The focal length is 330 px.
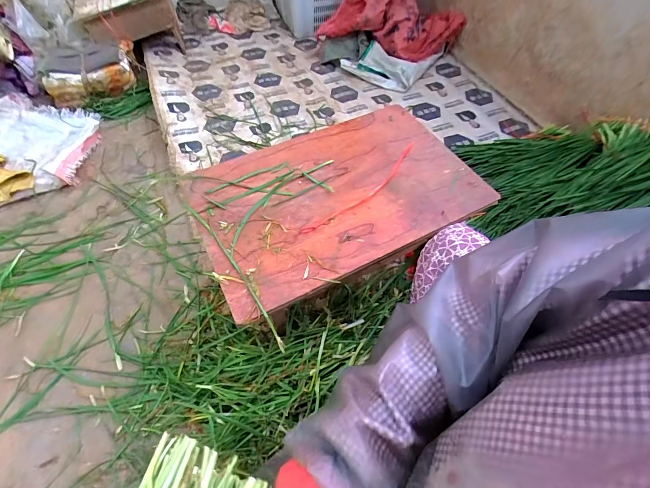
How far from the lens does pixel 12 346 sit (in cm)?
96.5

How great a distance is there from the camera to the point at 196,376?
86.0cm

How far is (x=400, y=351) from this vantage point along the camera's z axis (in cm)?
35.1

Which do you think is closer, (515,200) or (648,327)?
(648,327)

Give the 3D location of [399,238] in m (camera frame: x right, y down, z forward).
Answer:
(0.147, -0.012, 0.658)

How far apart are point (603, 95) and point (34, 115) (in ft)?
7.73

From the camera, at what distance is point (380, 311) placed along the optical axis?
0.85 metres

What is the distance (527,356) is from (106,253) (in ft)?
4.17

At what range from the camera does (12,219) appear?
1256mm

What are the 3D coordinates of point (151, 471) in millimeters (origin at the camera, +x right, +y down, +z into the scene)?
(-169, 221, 324)

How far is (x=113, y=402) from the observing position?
0.86 metres

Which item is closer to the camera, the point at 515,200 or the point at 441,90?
the point at 515,200

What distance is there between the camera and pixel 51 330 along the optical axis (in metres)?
0.99

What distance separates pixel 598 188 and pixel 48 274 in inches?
66.94

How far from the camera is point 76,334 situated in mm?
981

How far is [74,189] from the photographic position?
1.38 meters

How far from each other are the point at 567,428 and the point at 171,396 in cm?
88.5

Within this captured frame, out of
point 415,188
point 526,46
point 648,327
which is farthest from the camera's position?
point 526,46

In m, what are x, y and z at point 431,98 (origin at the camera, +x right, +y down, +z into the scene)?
(0.527, -0.719, 1.643)

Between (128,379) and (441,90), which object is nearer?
(128,379)

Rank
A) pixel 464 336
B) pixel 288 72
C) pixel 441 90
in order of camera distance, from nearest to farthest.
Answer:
pixel 464 336 → pixel 441 90 → pixel 288 72

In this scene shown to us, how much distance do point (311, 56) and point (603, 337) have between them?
2093 mm

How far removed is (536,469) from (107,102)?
2.08m
